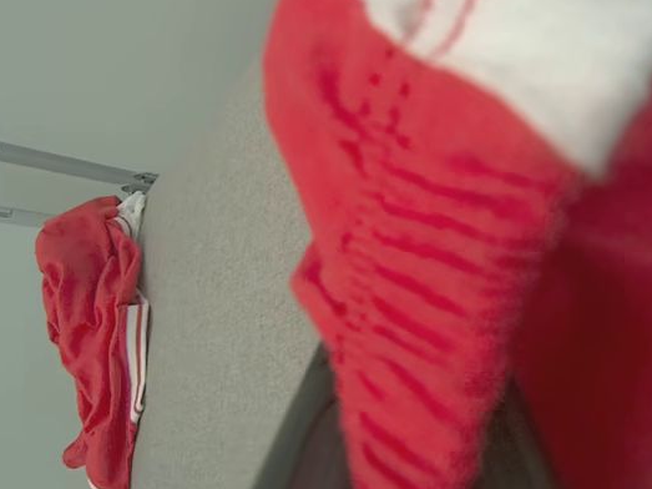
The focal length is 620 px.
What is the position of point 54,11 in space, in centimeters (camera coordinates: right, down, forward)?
(-33.4, -28.8, 77.6)

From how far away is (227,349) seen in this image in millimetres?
361

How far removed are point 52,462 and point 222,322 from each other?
2.434 feet

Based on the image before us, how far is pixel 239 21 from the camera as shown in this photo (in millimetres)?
795

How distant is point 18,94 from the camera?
37.11 inches

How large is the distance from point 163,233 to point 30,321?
607 millimetres

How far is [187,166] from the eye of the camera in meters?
0.501

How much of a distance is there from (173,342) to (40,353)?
0.667 meters

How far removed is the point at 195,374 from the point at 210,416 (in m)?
0.038

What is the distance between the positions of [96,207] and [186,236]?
19.5cm

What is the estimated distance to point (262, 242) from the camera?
0.344 m

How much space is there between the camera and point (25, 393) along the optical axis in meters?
0.985

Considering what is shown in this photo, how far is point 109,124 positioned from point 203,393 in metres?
0.753

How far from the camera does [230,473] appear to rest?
0.342m

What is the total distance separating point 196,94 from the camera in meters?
0.943

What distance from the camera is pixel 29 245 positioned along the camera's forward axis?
105.8cm

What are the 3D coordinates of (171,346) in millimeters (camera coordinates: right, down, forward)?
(-107, 71, 448)

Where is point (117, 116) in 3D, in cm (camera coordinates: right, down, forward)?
(-32.9, -20.4, 100.3)
